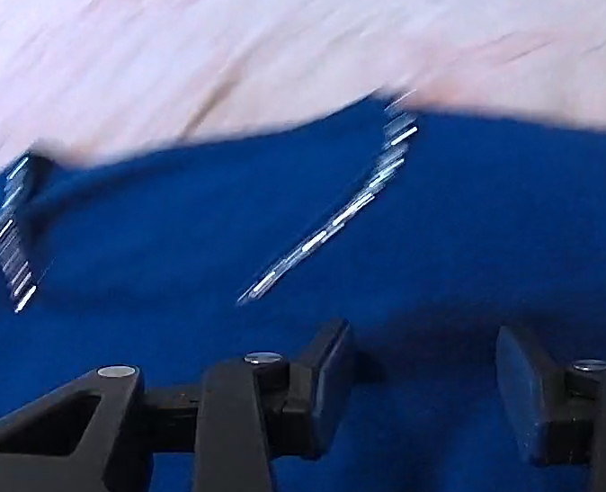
foreground pick, the surface at <41, 175> vs the surface at <546, 169>:
surface at <546, 169>
the surface at <359, 271> distance from lens (millimeters):
190
farther of the surface at <51, 135> and the surface at <525, 204>:
surface at <51, 135>
depth at the surface at <212, 209> (millimeters):
233
sensor-to-surface at <48, 327> distance (millimeters):
223
